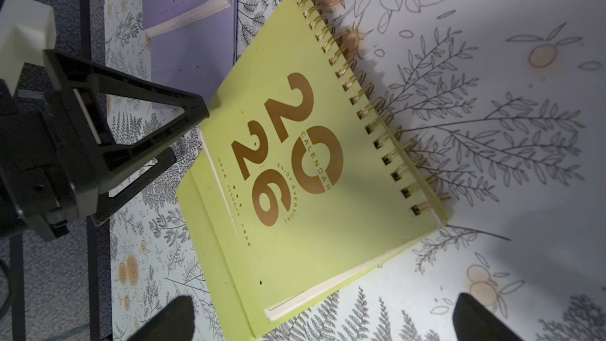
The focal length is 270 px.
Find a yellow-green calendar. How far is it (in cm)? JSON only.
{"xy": [306, 196], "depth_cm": 15.9}
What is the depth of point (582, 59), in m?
0.096
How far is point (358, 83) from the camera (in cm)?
13.8
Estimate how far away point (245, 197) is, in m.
0.191
